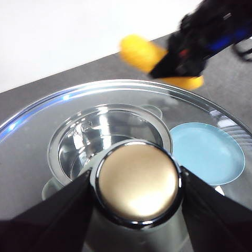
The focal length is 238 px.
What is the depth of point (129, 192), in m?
0.102
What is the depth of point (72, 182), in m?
0.110
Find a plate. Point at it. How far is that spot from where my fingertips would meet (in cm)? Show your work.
Where the fingertips would meet: pixel (136, 174), depth ≈ 13.3 cm
Plate: pixel (206, 152), depth ≈ 60.4 cm
Forward = object depth − fingertip depth = 60.4 − 13.3 = 47.1 cm
Right of the fingertips ≈ 17.7 cm
Down from the fingertips ≈ 4.0 cm
Total distance = √(forward² + right² + down²) = √(47.1² + 17.7² + 4.0²) = 50.5 cm
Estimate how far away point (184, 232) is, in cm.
12.9
